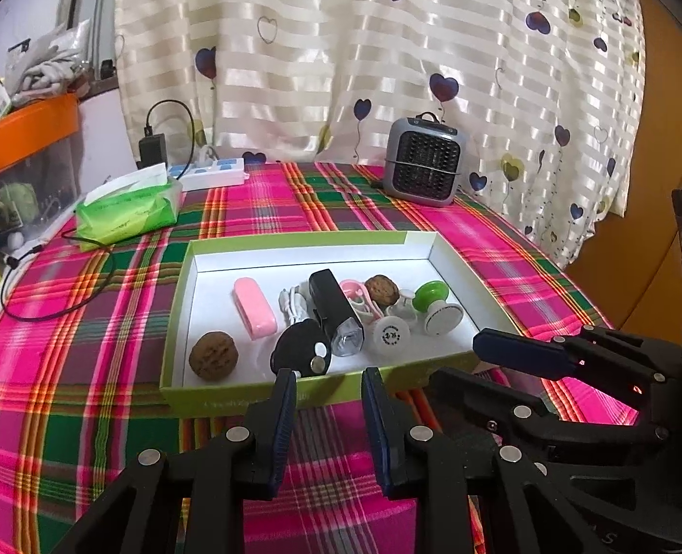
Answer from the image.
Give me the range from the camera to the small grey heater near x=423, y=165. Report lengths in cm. That's 41.4 cm.
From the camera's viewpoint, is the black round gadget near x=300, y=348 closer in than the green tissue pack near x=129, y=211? Yes.
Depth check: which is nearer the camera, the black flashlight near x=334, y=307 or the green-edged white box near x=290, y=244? The black flashlight is the nearer one.
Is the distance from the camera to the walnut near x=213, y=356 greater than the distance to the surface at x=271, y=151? No.
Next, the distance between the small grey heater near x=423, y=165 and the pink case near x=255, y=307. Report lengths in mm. Roughly 341 mm in a straight line.
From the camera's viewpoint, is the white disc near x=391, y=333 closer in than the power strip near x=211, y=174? Yes.
